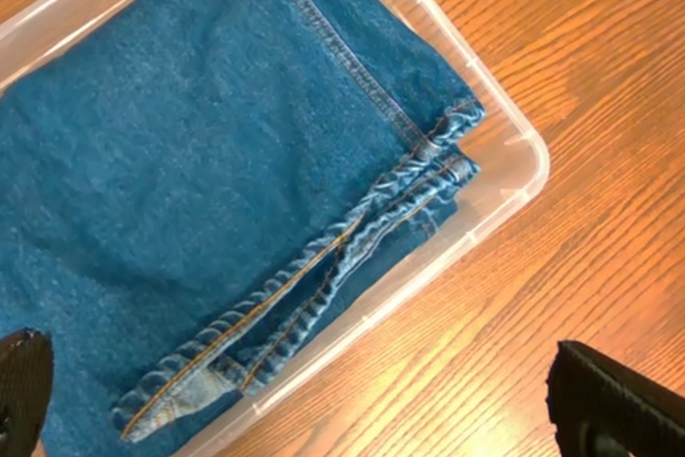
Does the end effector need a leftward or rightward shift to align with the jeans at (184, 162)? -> Left.
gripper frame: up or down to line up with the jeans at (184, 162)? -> Down.
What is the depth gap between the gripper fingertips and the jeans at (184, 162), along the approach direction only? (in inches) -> Around 8.7in.
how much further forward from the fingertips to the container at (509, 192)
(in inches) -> Around 8.3in.
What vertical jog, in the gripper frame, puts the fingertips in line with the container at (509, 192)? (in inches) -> Down 3.0in.
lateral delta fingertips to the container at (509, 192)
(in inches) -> Right 5.2in.
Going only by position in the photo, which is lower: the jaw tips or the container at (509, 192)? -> The jaw tips.
